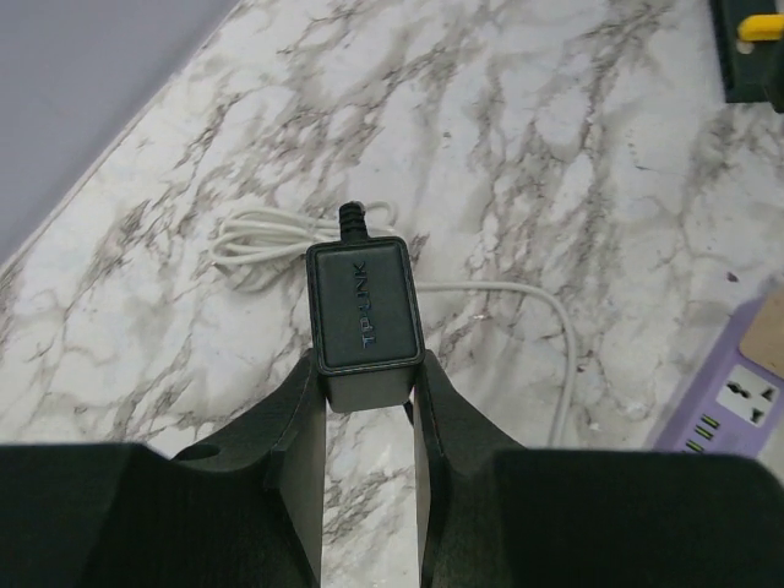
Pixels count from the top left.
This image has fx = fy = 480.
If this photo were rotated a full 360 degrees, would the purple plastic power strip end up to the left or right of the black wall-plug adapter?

right

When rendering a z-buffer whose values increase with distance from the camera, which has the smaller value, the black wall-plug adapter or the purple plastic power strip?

the black wall-plug adapter

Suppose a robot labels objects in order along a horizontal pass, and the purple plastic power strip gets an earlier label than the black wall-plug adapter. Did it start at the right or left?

right

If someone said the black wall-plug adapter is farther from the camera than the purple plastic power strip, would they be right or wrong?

wrong

